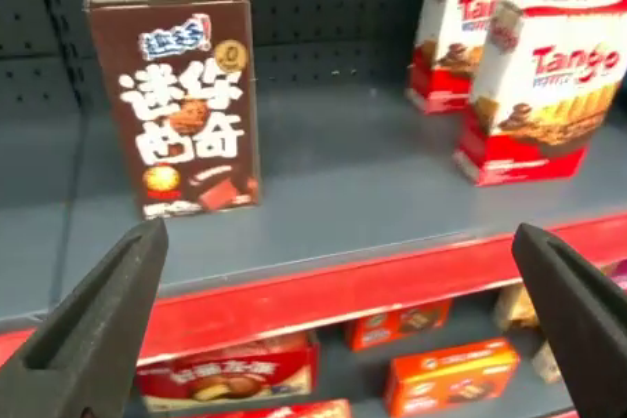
Sliding the orange box seen at (x=444, y=378) straight sideways out of the frame, which way is the shorter trip, right or left?
right
Turning the picture 90 degrees clockwise into portrait, which half would hold the brown biscuit box seen at (x=173, y=43), the bottom or top?
top
